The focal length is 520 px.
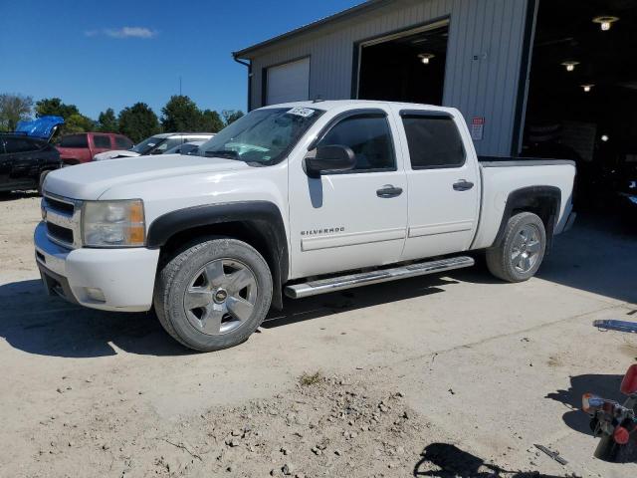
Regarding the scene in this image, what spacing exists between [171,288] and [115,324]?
116 cm

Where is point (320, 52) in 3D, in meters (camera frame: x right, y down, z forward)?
(0.07, -5.09, 14.21)

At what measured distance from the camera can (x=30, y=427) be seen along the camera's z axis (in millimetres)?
2918

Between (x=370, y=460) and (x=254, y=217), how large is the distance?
6.31 feet

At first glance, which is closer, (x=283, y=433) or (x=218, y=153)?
(x=283, y=433)

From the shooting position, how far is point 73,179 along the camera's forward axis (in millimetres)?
3797

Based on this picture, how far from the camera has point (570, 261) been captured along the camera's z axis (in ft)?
25.6

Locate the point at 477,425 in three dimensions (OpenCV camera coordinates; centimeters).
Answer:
(93, 109, 304)

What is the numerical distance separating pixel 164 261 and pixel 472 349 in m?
2.50

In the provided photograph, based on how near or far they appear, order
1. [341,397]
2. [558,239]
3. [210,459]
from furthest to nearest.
[558,239]
[341,397]
[210,459]

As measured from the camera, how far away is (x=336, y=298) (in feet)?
17.8

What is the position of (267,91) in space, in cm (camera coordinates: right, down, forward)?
(-171, -493, 1738)

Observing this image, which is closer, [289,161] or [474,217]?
[289,161]

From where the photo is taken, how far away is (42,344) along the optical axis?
13.3ft

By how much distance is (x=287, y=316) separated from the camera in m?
4.85

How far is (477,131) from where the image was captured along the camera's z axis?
31.2 ft

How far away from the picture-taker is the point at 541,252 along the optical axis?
6.40 metres

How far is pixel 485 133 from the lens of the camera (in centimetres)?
941

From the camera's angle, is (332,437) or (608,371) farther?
(608,371)

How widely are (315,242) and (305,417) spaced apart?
5.14 feet

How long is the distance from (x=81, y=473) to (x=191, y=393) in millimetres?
882

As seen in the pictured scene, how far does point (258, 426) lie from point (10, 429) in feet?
4.48

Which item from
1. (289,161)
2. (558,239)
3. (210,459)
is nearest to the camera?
(210,459)
